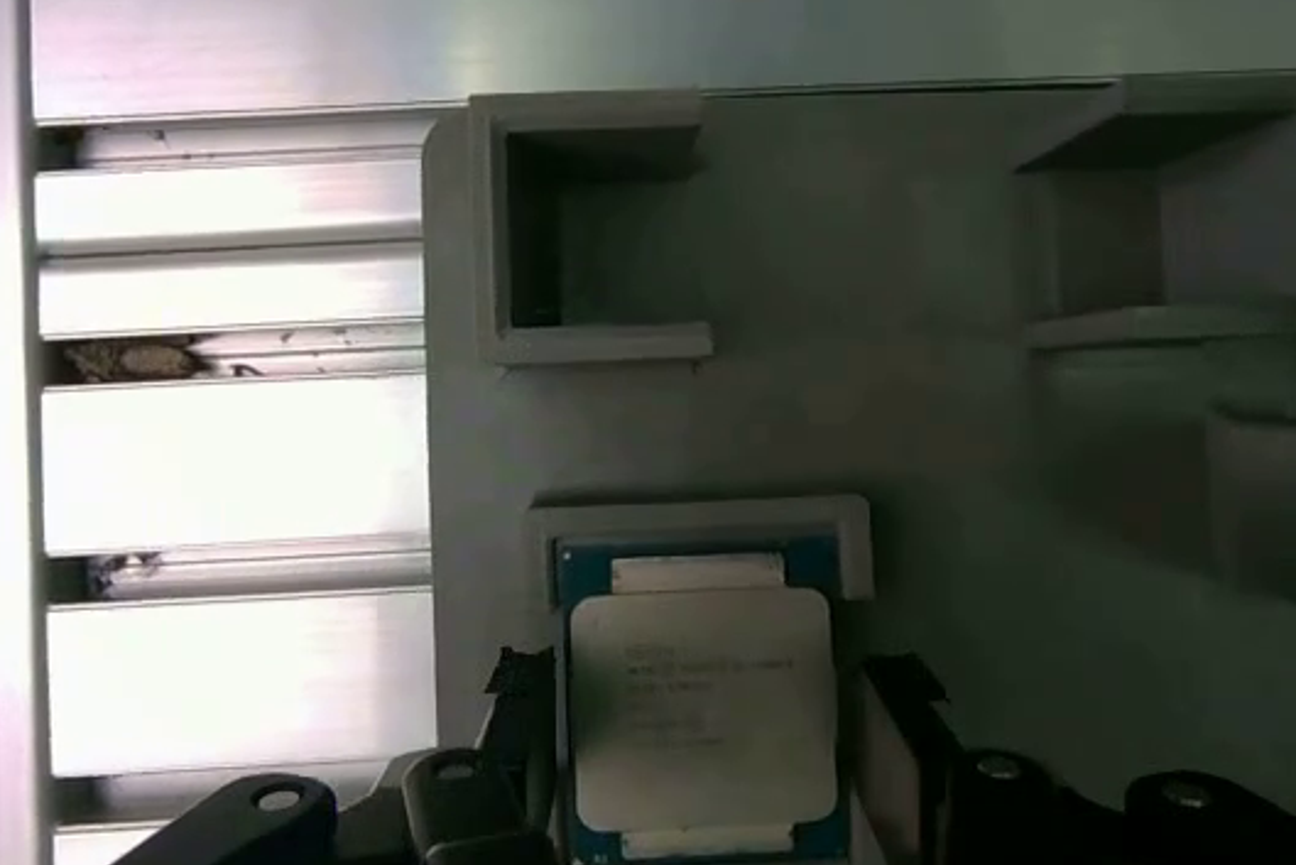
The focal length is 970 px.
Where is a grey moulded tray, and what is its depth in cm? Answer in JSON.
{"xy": [1186, 197], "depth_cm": 16.8}
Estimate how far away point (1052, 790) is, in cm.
10.5
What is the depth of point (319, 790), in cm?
10.1
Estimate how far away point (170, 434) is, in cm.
17.7
